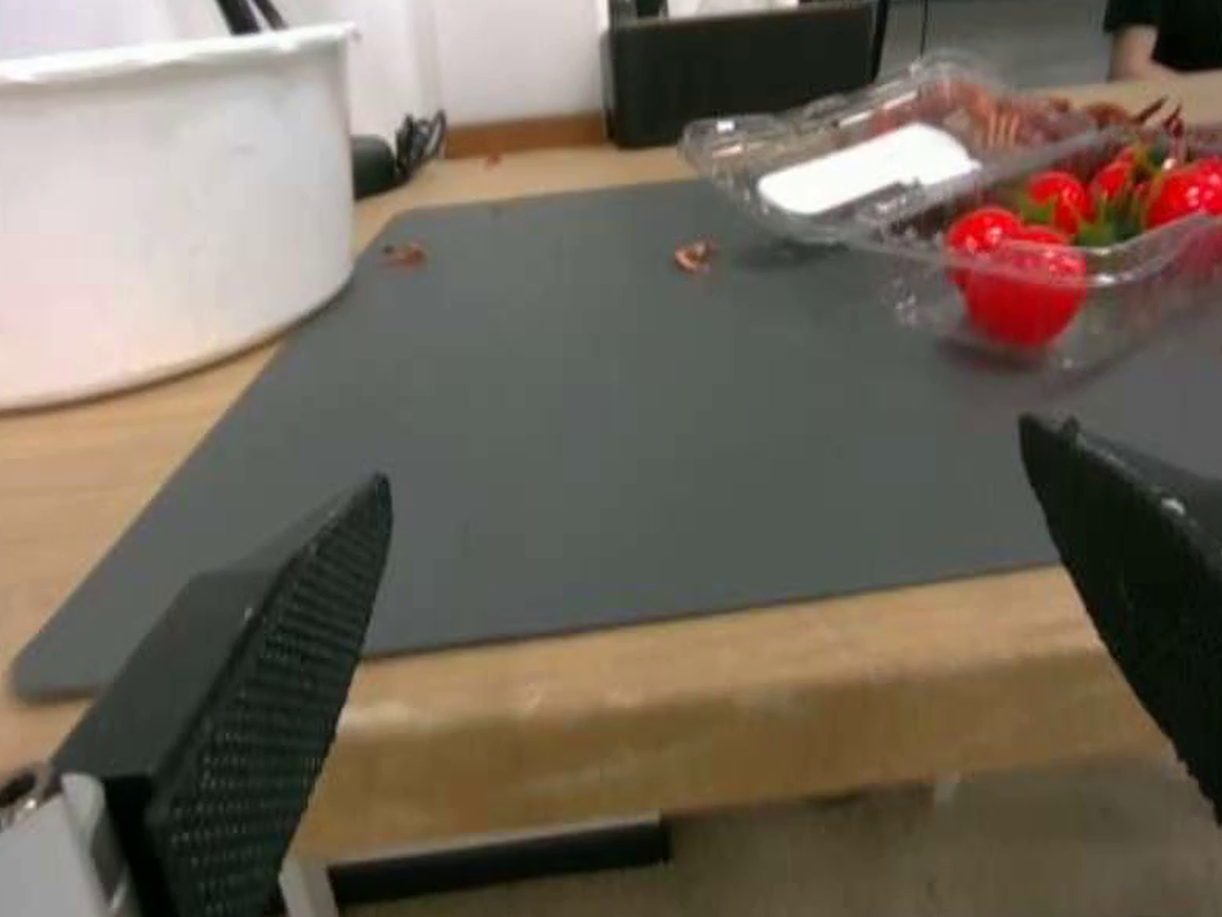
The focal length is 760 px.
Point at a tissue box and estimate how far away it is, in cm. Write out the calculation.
Pixel: (671, 70)
Edges: (603, 86), (868, 61)
Apparent span = √((868 - 603)² + (86 - 61)²) = 266 px
Real span ≈ 23.3 cm
Distance from the camera = focal length × real span / apparent span = 760 × 23.3 / 266 = 66.6 cm
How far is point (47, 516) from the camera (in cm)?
22.9
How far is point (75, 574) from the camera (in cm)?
20.3
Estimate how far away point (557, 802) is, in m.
0.153
